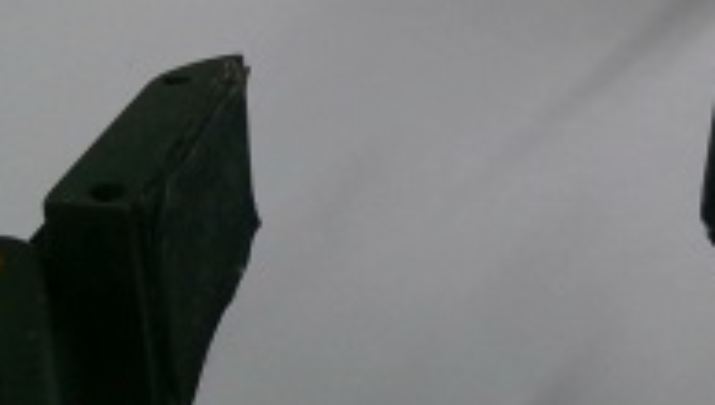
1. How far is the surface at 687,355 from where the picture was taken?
About 16.6 centimetres from the camera.
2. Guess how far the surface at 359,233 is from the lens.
About 18.7 centimetres from the camera.
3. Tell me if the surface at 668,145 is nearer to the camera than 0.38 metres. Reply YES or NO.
YES.
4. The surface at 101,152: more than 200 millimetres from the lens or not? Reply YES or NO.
NO.
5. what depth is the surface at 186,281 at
It's about 8.1 centimetres away.
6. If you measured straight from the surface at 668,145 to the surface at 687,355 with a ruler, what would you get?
Somewhere around 5.8 centimetres.
